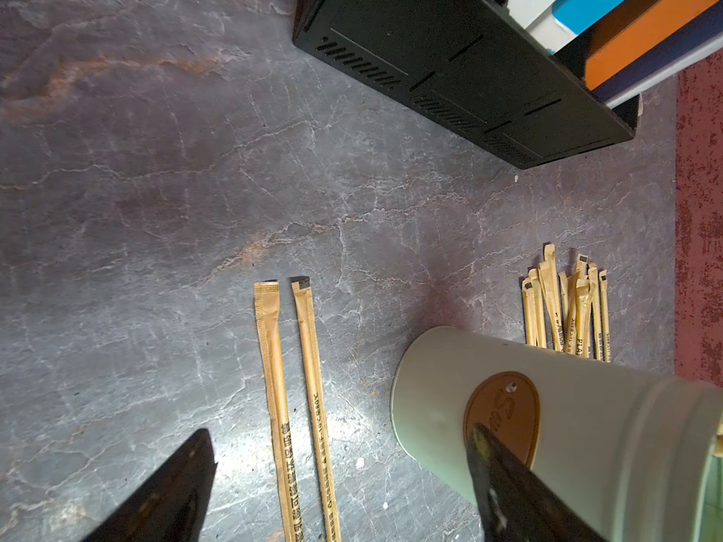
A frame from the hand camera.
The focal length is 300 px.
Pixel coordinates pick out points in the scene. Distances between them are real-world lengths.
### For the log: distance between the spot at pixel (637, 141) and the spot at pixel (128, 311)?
About 65.4 centimetres, straight-line.

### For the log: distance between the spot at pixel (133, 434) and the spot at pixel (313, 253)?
About 13.4 centimetres, straight-line.

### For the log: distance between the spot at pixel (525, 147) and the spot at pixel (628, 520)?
About 25.3 centimetres, straight-line.

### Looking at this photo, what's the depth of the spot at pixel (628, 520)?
About 12.1 centimetres from the camera.

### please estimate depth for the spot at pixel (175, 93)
Close to 15.6 centimetres.

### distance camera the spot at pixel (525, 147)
About 28.2 centimetres from the camera.

